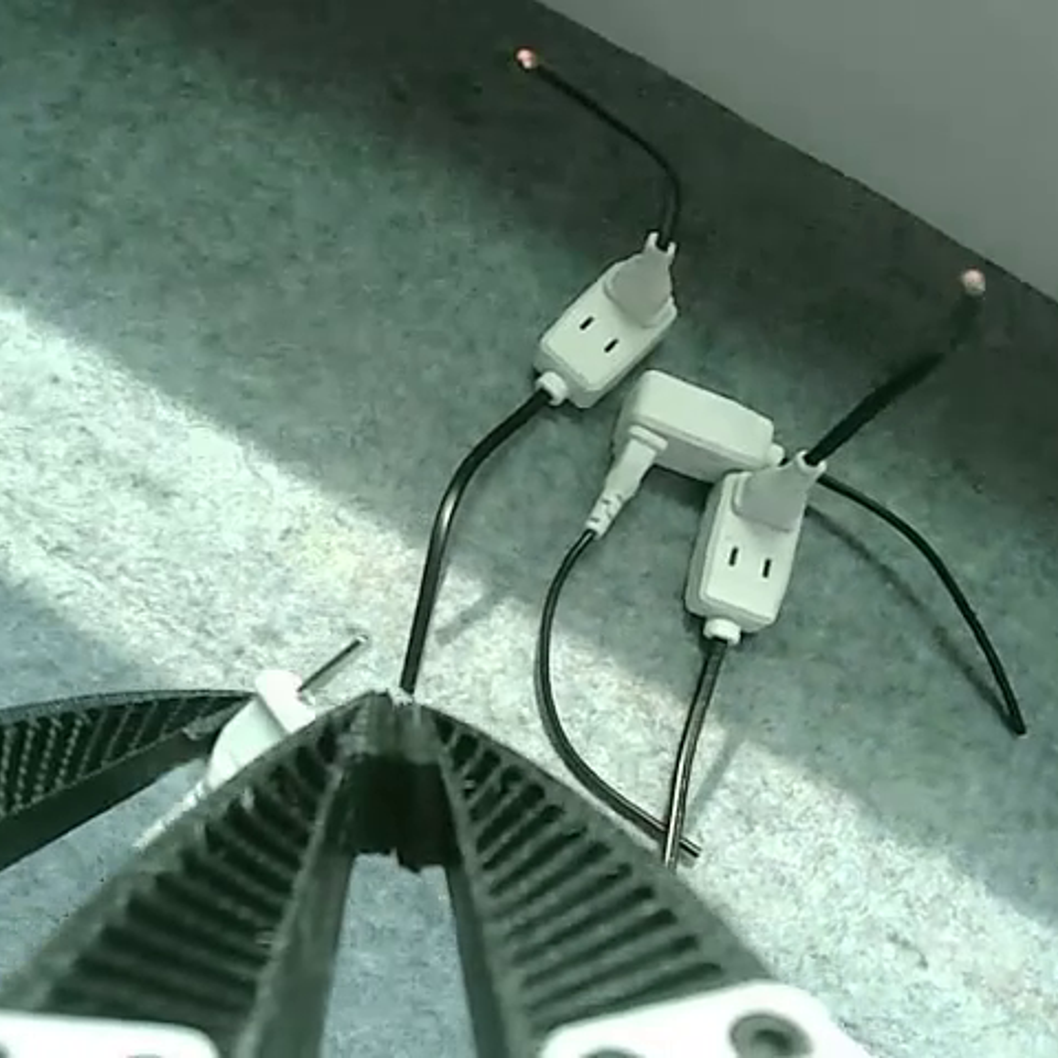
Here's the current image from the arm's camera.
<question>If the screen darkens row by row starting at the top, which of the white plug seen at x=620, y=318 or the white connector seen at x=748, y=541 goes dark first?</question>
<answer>The white plug.</answer>
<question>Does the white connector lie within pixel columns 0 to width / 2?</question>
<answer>No.</answer>
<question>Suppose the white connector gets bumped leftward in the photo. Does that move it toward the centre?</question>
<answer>Yes.</answer>
